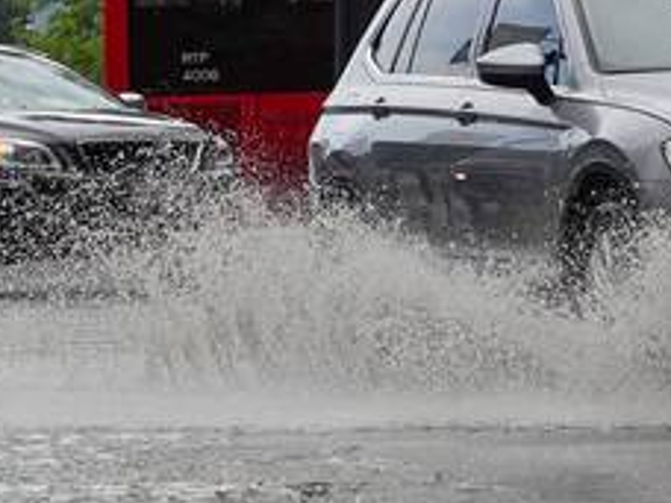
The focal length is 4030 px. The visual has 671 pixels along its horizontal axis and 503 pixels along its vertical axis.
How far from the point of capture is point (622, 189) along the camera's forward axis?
46.6ft

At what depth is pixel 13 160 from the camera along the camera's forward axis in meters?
24.8

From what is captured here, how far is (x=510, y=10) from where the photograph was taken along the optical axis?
52.0 ft

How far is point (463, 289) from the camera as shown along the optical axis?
1483cm

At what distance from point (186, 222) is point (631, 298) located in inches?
166

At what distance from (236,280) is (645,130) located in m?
2.22

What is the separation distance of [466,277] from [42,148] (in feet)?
33.2

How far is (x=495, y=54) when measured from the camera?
49.2ft

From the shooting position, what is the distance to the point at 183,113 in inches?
1466

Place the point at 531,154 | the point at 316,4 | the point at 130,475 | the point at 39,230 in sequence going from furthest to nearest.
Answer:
the point at 316,4
the point at 39,230
the point at 531,154
the point at 130,475

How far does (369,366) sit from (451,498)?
429 cm

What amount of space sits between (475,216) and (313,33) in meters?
21.9

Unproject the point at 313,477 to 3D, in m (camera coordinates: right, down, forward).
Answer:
(-0.06, 0.63, 11.11)

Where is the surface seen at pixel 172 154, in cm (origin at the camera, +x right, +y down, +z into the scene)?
(-102, -61, 2530)

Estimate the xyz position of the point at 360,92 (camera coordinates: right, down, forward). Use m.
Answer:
(0.11, -0.67, 16.97)

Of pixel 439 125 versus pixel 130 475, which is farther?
pixel 439 125

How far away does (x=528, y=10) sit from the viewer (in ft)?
51.4

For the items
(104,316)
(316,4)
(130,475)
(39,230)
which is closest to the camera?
(130,475)

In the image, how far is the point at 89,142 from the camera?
983 inches

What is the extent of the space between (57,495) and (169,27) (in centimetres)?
2687

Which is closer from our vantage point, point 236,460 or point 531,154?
point 236,460

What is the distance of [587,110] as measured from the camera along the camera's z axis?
47.8ft

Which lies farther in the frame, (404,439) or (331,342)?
(331,342)
